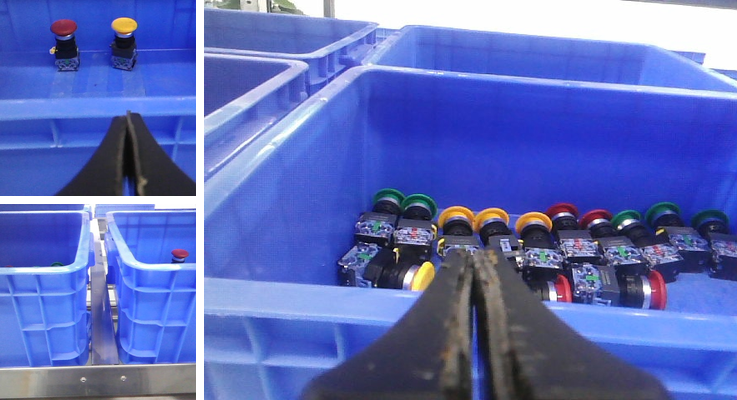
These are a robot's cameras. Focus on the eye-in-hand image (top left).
From this photo, how wide is the red button seen at column 63, row 27 (centimeters)? Number only.

3.7

How far is the red button seen at column 63, row 27 from where the picture was taken (centimeters)? Number only.

38.7

